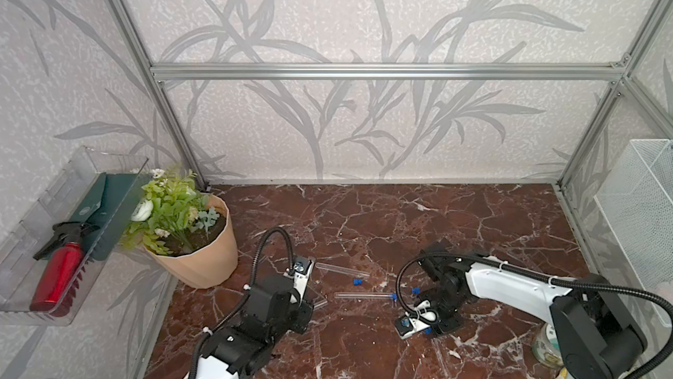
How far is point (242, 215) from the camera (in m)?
1.15
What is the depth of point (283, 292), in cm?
61.3
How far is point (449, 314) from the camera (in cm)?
79.1
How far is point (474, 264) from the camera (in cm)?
66.9
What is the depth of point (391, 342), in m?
0.90
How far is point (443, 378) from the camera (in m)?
0.85
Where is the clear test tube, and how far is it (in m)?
(348, 295), 0.972 m
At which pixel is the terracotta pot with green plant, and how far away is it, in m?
(190, 234), 0.953 m
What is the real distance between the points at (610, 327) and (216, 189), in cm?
110.3
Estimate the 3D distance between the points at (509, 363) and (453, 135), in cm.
64.5
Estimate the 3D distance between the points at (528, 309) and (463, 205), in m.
0.64
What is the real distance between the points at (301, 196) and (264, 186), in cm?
12.8
